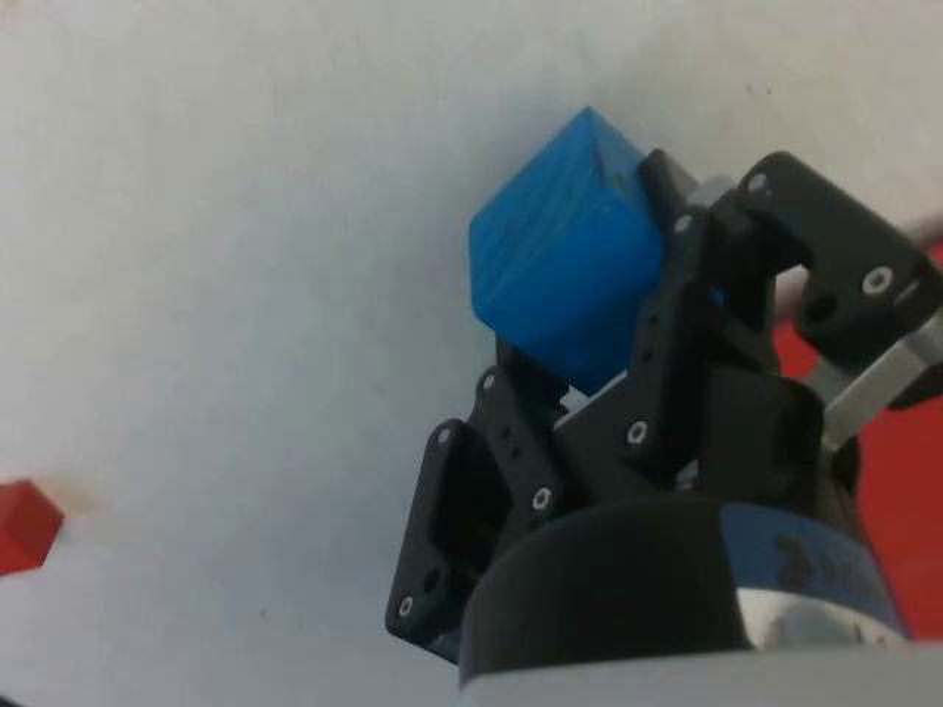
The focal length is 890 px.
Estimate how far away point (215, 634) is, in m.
0.478
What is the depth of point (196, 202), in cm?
31.1
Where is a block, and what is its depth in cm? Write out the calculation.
Pixel: (31, 519)
Opposite edges: (31, 482), (31, 567)
Size in pixels = 567 - 482 = 85 px
Physical size ≈ 3.7 cm
Depth = focal length * physical size / size in pixels = 890 * 3.7 / 85 = 38.7 cm
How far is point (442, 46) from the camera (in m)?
0.277
